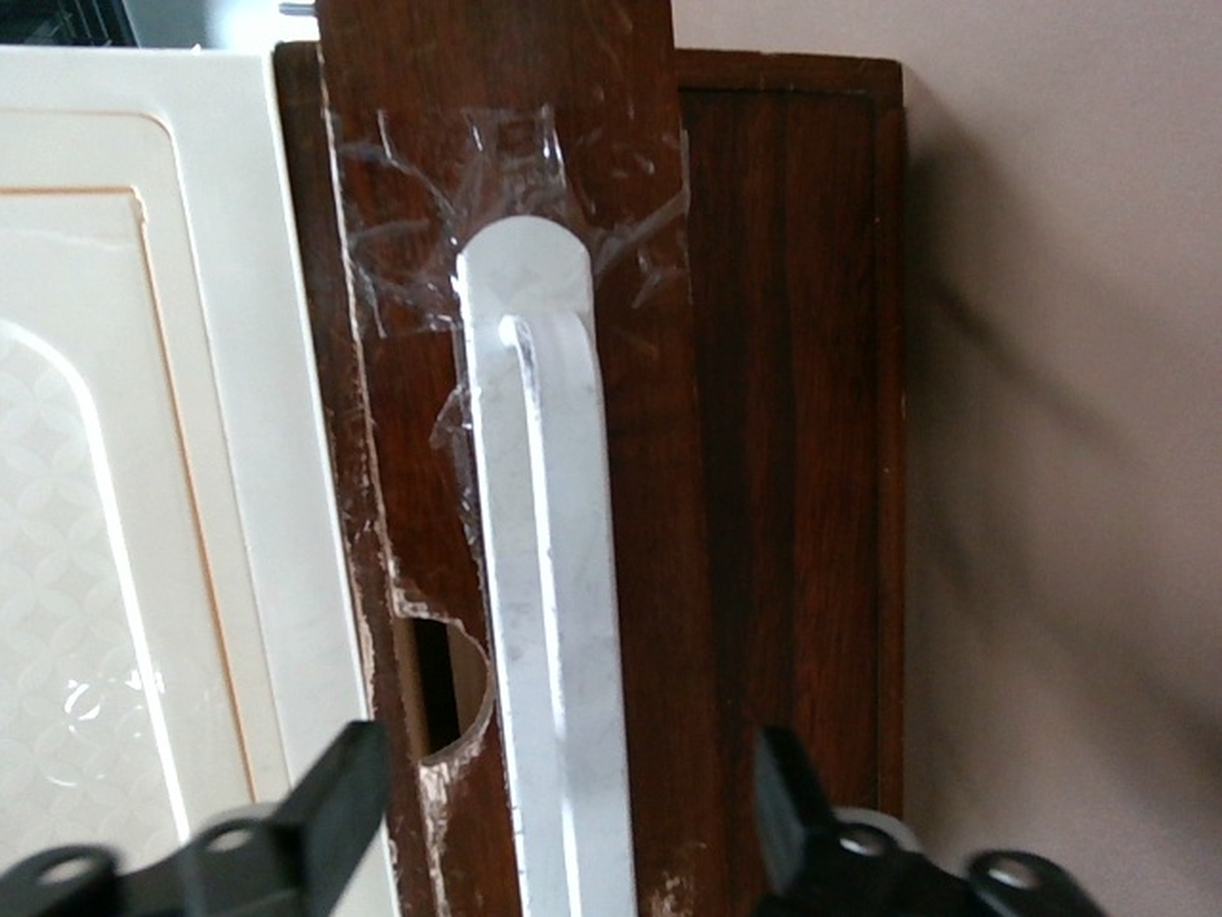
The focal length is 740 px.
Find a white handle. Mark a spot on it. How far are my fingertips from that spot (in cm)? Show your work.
Where the fingertips would meet: at (561, 706), depth ≈ 16.3 cm
White handle: at (524, 272), depth ≈ 15.1 cm
Ahead = object depth - fingertip depth = 15.1 - 16.3 = -1.2 cm
Right of the fingertips ≈ -0.7 cm
Down from the fingertips ≈ -9.3 cm
Distance = √(ahead² + right² + down²) = √((-1.2)² + (-0.7)² + (-9.3)²) = 9.4 cm
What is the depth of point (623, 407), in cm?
17.4
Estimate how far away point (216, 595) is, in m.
0.228
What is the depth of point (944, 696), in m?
0.285
